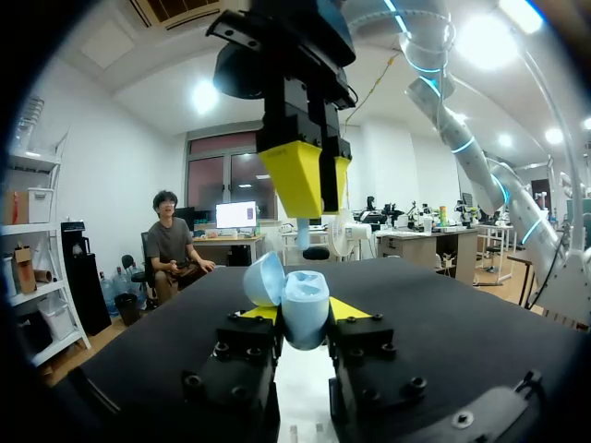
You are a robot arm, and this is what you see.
**Judging from the image, how far is the spot at column 244, row 292 from the spot at column 308, row 316? Use millimeters. Leave out the unit.**
377

**What is the direct line distance between the spot at column 293, row 149 and the spot at column 366, row 188? Use millimeters. Leave out the unit.**
2844

**Please tell me the depth of the spot at column 186, row 217 as seen from the camera. Use millimeters. Leave out the unit.**
2193

**Am I right that the spot at column 366, row 188 is closer to the camera than the spot at column 293, row 149, or not? True or false?**
False.

**I need to know: is the spot at column 308, row 316 nearer the camera than the spot at column 244, row 292 is? True or false?**
True.

**What's the depth of the spot at column 355, row 229 in this frame? Use millimeters. Leave out the unit.**
1189

